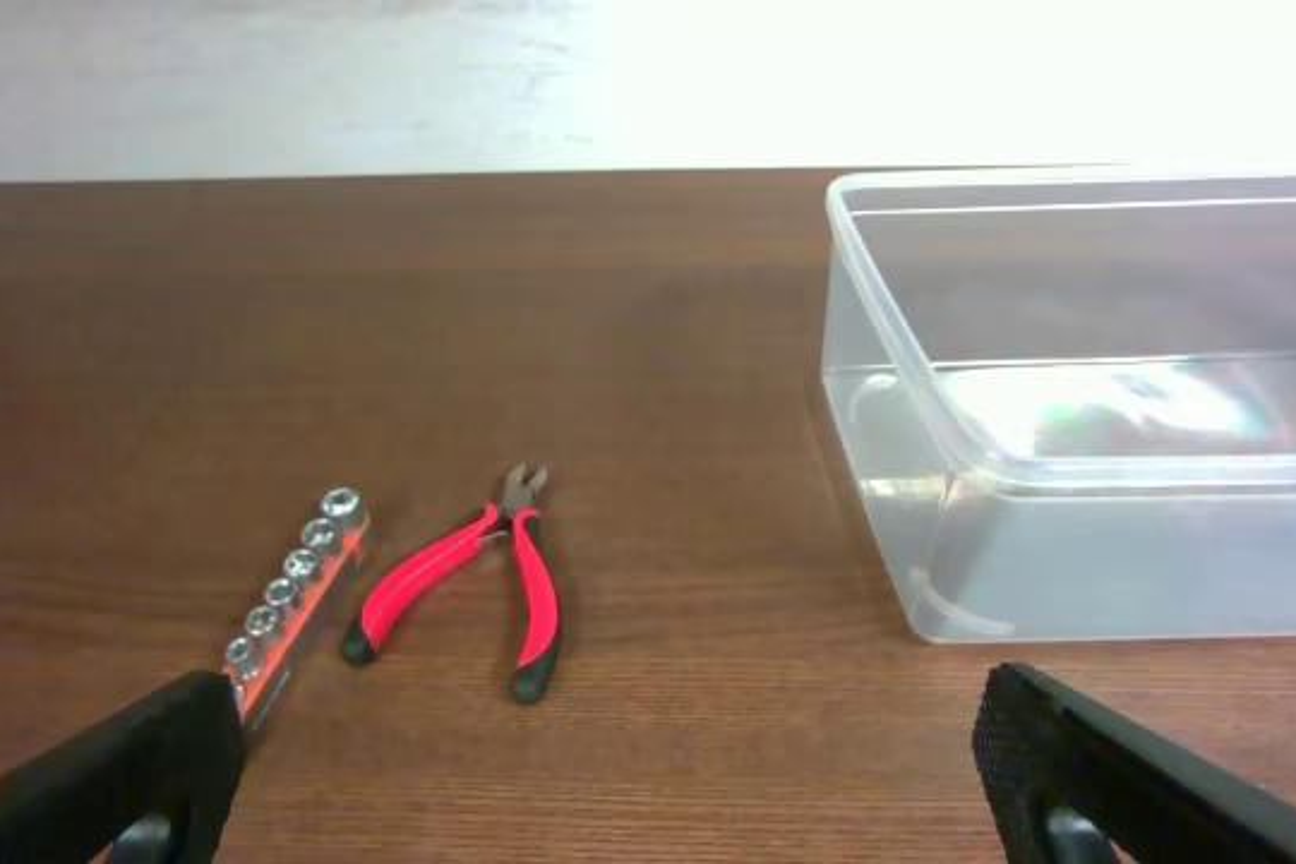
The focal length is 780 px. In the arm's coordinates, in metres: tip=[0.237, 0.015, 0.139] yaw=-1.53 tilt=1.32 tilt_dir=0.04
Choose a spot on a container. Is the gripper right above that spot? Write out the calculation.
Container: pixel (1105, 325)
Going straight down, the gripper lands: below the image
Error right in the image ≈ 0.237 m
Error up in the image ≈ 0.271 m
Image right, in the arm's axes = (cos(yaw), sin(yaw)) = (cos(-1.53), sin(-1.53)) = (0.041, -0.999)
Image up, in the arm's axes = (-sin(yaw), cos(yaw)) = (0.999, 0.041)
Move = error right × image right + error up × image up = 0.237 × (0.041, -0.999) + 0.271 × (0.999, 0.041) = (0.280, -0.226) m
Goal = tip + move = (0.237, 0.015) + (0.280, -0.226) = (0.517, -0.211) m
Length of the move = √(0.280² + (-0.226)²) = 0.360 m
Lined up (within 0.02 m)? 0.360 ≥ 0.02, so no
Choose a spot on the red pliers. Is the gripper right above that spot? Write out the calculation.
Red pliers: pixel (512, 519)
Going straight down, the gripper lands: below the image
Error right in the image ≈ -0.043 m
Error up in the image ≈ 0.167 m
Image right, in the arm's axes = (cos(yaw), sin(yaw)) = (cos(-1.53), sin(-1.53)) = (0.041, -0.999)
Image up, in the arm's axes = (-sin(yaw), cos(yaw)) = (0.999, 0.041)
Move = error right × image right + error up × image up = -0.043 × (0.041, -0.999) + 0.167 × (0.999, 0.041) = (0.165, 0.050) m
Goal = tip + move = (0.237, 0.015) + (0.165, 0.050) = (0.402, 0.065) m
Length of the move = √(0.165² + 0.050²) = 0.172 m
Lined up (within 0.02 m)? 0.172 ≥ 0.02, so no
